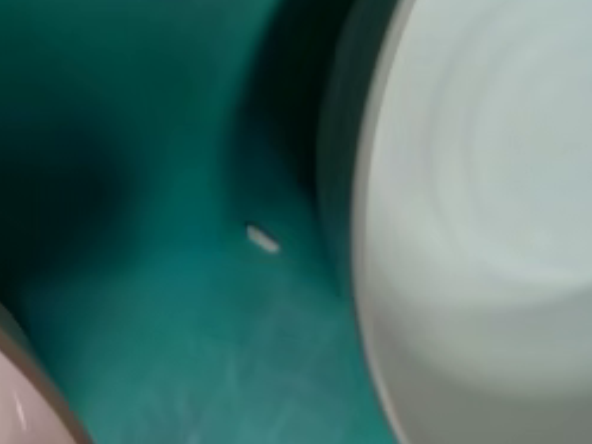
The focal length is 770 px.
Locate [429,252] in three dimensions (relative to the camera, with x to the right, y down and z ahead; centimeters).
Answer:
(2.2, 0.5, 13.8)

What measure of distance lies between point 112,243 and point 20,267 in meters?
0.016

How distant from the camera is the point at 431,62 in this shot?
0.129 metres

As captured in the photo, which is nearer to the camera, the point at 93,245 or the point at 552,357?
the point at 93,245

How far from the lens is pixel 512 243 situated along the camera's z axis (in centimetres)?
14.3

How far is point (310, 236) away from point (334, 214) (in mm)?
18

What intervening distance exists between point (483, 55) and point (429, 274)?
38 millimetres

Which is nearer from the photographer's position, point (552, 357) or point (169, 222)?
point (169, 222)

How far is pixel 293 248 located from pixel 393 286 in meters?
0.018

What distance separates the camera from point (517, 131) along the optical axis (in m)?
0.137

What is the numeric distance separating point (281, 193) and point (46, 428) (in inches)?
2.19

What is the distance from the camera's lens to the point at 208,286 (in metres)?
0.131

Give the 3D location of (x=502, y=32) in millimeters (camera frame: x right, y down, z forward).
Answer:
(33, -31, 131)

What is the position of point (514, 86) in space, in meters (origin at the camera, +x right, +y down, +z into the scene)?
(0.036, -0.022, 0.134)

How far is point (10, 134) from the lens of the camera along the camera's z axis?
0.116 meters

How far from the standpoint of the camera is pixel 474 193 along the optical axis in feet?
0.451

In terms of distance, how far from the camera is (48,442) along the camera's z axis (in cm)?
12.4

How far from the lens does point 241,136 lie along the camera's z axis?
0.127 metres

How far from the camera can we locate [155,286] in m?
0.129

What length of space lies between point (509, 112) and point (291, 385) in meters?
0.060
